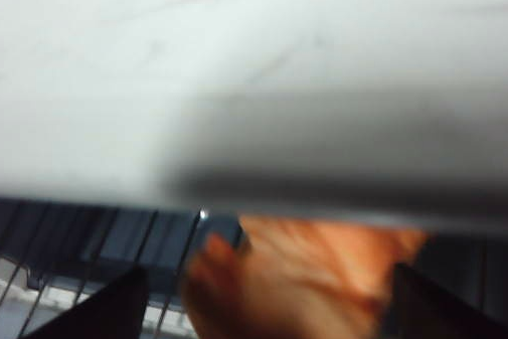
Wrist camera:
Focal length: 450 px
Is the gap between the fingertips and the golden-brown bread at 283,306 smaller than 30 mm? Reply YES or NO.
YES
